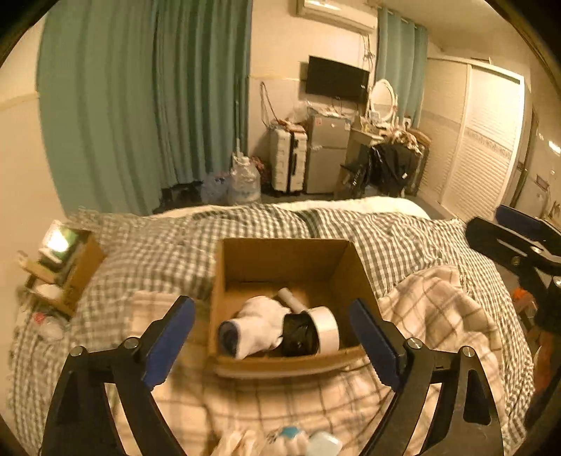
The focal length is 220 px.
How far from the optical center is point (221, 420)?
0.21 meters

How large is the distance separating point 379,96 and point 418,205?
138.3 cm

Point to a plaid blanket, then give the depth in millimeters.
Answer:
(438,316), 290 millimeters

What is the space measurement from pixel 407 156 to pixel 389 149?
0.496 feet

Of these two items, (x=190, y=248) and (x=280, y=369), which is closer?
(x=280, y=369)

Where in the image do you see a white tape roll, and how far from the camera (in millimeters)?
(326, 333), 256 millimeters

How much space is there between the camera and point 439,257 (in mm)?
424

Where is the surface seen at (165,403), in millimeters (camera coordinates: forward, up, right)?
(198, -215, -141)

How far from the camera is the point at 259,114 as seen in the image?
192.2 centimetres

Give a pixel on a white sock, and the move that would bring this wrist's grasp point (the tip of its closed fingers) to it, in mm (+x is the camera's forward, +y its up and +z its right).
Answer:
(256, 324), offset (135, -75, -20)

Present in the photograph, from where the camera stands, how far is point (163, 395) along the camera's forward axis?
20.7cm

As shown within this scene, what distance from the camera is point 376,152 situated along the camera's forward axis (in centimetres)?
126.5

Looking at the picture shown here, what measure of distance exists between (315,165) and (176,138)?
1431mm

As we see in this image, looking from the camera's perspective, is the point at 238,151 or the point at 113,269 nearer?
the point at 113,269

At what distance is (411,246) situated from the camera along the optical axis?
17.09 inches

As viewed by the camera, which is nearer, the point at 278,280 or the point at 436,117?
the point at 278,280

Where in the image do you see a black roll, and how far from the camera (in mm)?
(296,335), 279 mm

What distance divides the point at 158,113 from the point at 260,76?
1054mm

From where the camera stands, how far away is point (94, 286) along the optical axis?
0.30 m

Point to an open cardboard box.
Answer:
[345,261]

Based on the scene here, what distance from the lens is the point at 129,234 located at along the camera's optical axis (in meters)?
0.48

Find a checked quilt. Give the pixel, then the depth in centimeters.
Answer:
(403, 232), 47.8 centimeters

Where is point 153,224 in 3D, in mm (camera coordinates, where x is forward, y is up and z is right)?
(486, 40, -299)
